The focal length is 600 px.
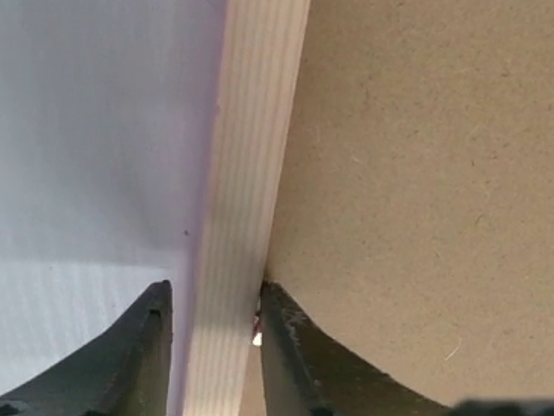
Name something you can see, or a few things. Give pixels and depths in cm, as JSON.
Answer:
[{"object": "pale border strip", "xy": [264, 82], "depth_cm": 12.2}]

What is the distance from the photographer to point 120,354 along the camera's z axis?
0.091 m

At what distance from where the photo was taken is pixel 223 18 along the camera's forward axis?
0.413 ft

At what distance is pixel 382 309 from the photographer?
0.170 metres

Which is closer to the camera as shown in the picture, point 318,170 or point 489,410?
point 489,410

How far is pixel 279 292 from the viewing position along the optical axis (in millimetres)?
133

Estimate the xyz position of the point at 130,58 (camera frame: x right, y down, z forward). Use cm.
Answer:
(-3.3, -3.4, 13.1)

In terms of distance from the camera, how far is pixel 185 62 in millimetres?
131

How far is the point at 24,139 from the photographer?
0.137 m

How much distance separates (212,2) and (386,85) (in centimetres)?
4.3

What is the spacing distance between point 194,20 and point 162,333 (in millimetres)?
67

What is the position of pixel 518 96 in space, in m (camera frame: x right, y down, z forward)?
(0.055, -0.025, 0.139)

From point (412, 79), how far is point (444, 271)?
58 mm

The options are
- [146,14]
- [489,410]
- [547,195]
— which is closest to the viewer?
[489,410]

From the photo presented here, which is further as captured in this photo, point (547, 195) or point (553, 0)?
point (547, 195)

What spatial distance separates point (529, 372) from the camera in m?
0.188

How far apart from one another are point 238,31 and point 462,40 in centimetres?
5.0

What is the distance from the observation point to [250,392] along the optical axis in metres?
0.173
